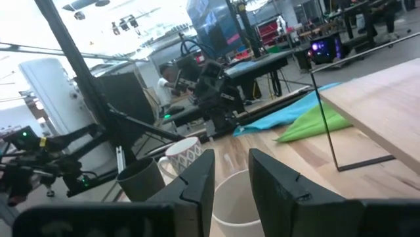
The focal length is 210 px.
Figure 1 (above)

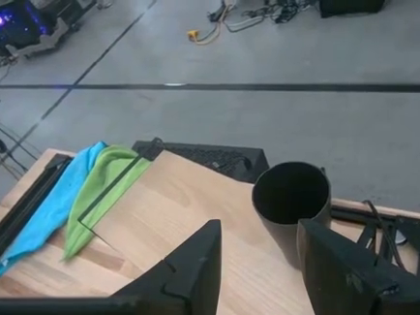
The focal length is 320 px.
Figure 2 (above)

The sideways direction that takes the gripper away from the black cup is left.
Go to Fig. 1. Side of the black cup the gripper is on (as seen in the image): right
